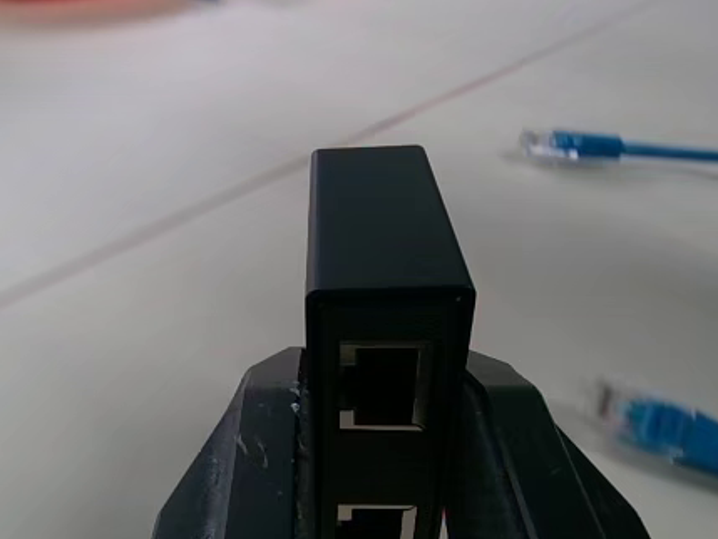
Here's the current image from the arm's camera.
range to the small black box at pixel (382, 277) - 8 centimetres.
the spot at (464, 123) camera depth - 31 centimetres.
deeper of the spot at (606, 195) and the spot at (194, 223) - The spot at (606, 195).
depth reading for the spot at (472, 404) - 8 centimetres.
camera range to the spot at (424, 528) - 9 centimetres.
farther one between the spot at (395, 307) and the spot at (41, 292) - The spot at (41, 292).
